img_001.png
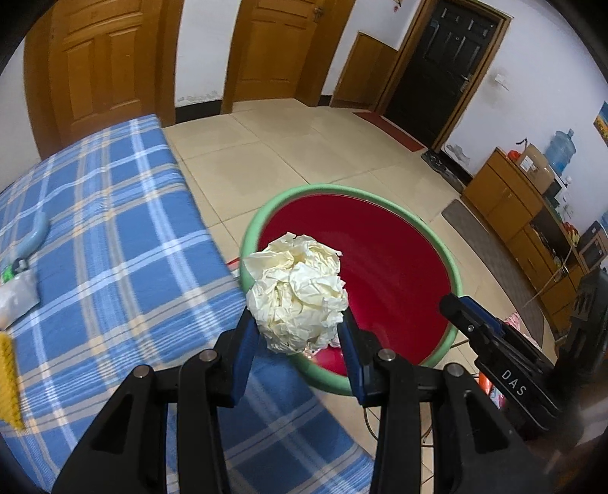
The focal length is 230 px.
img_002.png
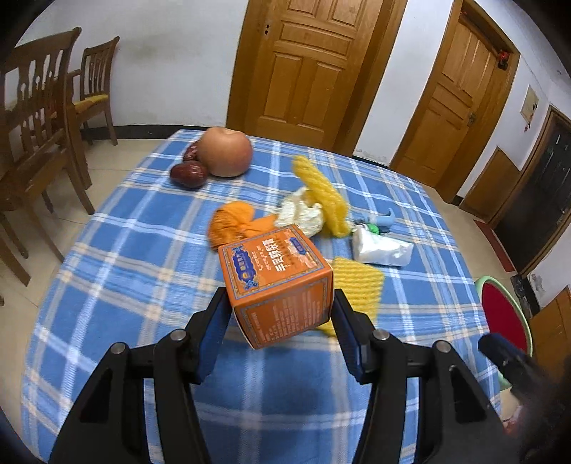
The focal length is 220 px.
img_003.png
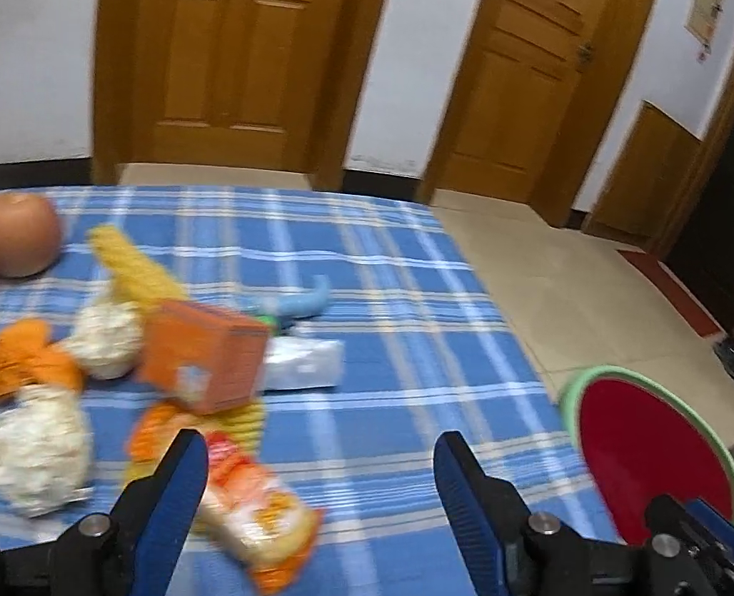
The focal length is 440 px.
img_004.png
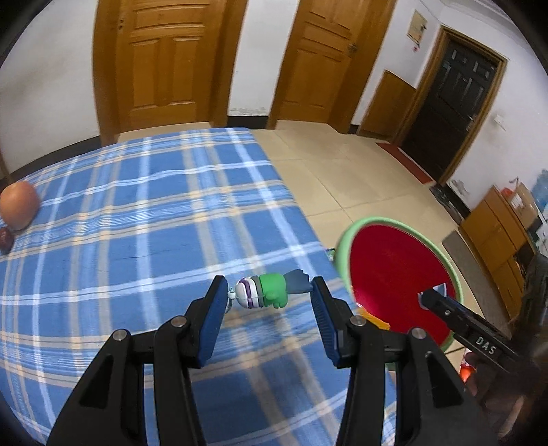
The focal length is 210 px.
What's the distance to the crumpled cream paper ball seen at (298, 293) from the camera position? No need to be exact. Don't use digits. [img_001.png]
ten centimetres
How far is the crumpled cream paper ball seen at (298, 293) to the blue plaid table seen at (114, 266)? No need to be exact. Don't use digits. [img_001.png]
fifteen centimetres
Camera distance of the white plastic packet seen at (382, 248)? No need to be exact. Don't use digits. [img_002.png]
twenty-two centimetres
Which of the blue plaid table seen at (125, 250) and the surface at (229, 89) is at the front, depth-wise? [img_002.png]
the blue plaid table seen at (125, 250)
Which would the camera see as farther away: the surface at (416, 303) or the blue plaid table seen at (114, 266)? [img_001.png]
the surface at (416, 303)
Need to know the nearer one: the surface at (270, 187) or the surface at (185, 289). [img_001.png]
the surface at (185, 289)
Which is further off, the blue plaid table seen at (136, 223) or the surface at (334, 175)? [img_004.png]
the surface at (334, 175)
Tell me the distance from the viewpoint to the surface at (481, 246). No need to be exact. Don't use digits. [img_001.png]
one hundred thirty centimetres
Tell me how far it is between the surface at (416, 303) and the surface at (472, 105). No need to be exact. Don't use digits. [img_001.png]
two hundred forty-one centimetres
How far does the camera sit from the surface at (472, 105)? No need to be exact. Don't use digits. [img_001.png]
one hundred forty-six centimetres
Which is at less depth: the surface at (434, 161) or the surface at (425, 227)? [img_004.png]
the surface at (425, 227)
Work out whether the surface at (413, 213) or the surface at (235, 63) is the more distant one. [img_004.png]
the surface at (413, 213)
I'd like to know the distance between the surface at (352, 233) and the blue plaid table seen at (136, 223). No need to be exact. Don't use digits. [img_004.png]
twenty-six centimetres
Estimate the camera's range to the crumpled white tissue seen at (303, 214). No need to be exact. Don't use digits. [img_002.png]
nineteen centimetres
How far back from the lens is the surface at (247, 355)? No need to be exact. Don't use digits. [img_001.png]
nine centimetres
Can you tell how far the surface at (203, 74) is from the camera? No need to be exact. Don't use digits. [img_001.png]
one hundred six centimetres
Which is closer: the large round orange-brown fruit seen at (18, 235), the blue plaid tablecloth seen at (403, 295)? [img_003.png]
the large round orange-brown fruit
